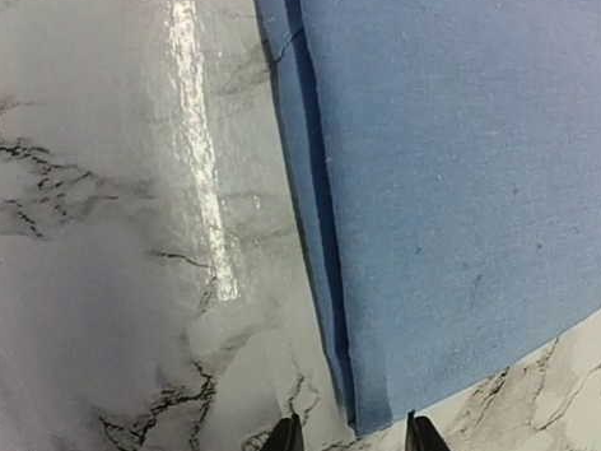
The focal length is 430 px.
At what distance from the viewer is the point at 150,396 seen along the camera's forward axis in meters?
0.094

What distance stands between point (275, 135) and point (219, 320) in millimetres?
45

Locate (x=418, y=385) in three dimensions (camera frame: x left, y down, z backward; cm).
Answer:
(-3.4, 4.8, -11.9)

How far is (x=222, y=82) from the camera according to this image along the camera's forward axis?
0.311 feet

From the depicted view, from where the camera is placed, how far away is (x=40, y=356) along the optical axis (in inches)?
3.33

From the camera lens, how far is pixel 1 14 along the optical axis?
0.247 feet

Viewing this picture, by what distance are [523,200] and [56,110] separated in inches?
5.38

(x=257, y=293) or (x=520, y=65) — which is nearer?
(x=257, y=293)

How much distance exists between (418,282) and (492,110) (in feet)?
0.190

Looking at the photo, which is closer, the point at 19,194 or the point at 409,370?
the point at 19,194

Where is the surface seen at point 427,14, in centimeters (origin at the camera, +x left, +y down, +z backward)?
(-3.5, -6.0, -10.8)

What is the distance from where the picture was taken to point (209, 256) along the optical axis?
0.318 ft

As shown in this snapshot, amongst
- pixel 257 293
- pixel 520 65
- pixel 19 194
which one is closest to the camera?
pixel 19 194

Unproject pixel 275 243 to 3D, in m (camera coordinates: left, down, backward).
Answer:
(0.006, 0.004, -0.102)

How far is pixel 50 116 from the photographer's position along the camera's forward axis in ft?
0.270

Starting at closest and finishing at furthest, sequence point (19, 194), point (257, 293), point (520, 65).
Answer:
point (19, 194) < point (257, 293) < point (520, 65)

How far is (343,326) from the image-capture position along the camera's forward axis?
0.358 ft

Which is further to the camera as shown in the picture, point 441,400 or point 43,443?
point 441,400

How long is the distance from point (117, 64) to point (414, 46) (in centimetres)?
7.7

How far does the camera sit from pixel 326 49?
9.9cm

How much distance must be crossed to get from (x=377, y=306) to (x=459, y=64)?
74mm

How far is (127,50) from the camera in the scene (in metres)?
0.087

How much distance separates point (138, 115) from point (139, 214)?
22 millimetres
